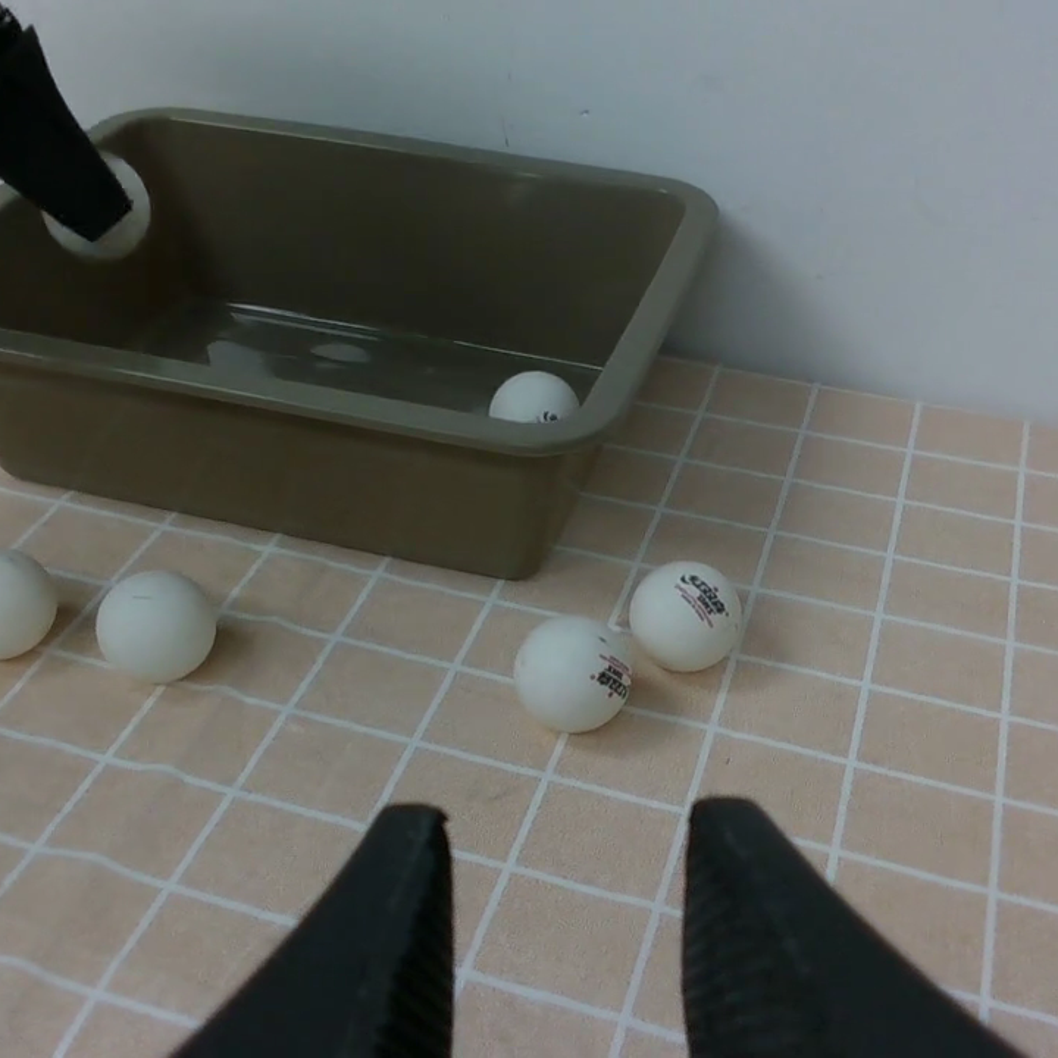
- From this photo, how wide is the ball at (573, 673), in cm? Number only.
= 4.0
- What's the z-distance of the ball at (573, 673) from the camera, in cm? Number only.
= 44.3
